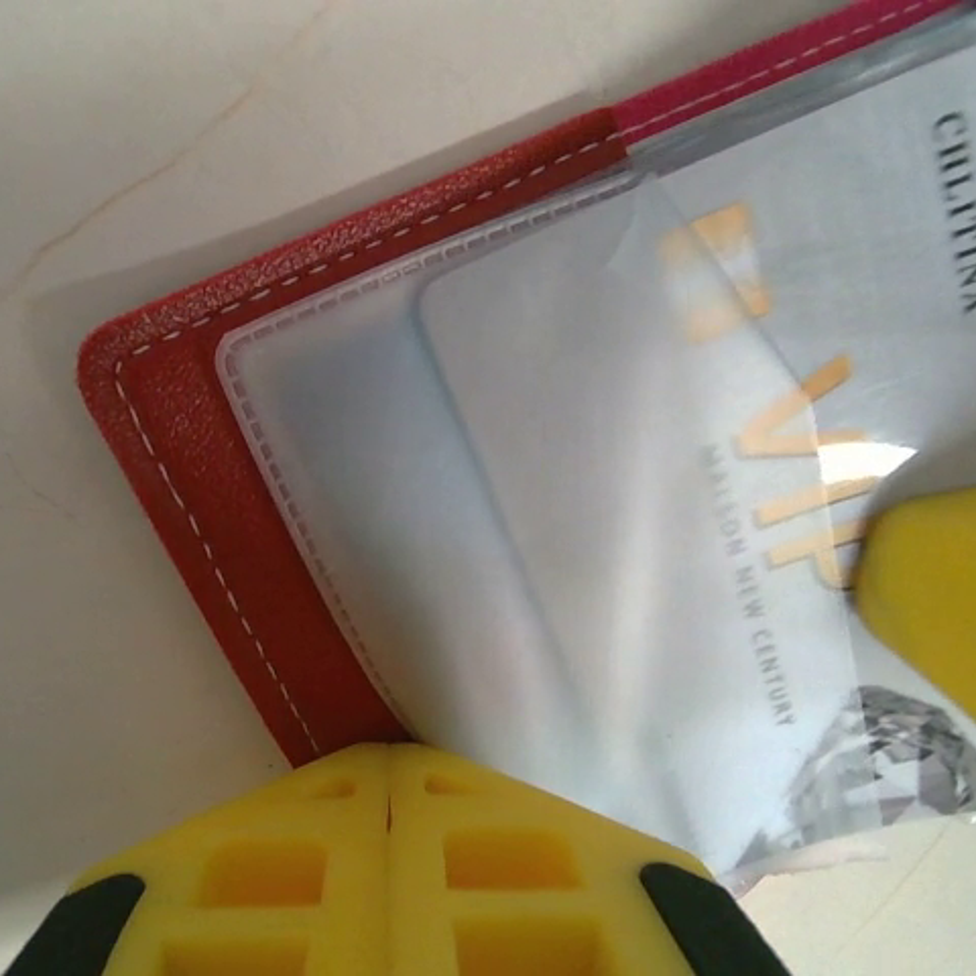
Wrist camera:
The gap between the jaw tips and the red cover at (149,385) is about fifty-three millimetres.
